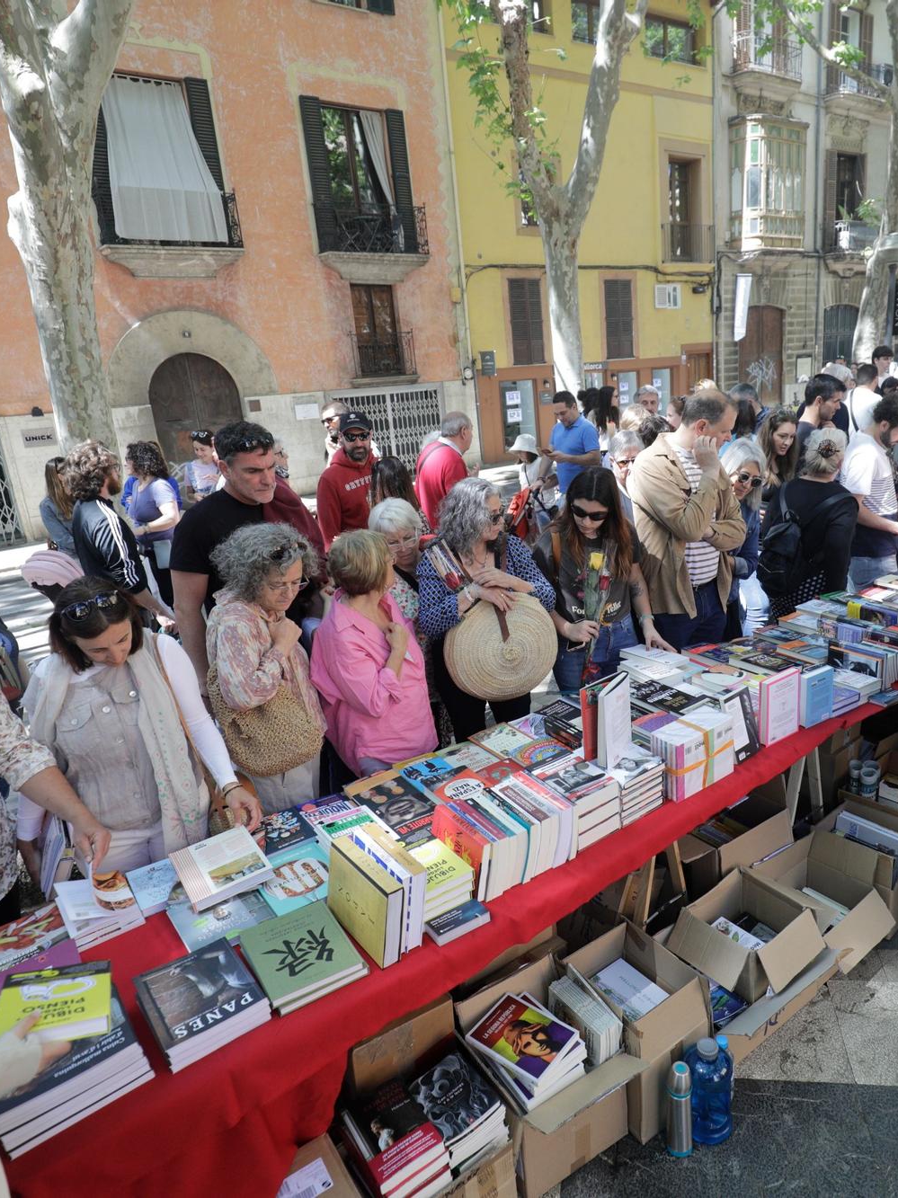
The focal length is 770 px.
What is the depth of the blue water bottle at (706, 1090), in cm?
219.1
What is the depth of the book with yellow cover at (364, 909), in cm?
188.4
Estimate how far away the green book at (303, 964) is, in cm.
182.1
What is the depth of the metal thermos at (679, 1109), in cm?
216.3
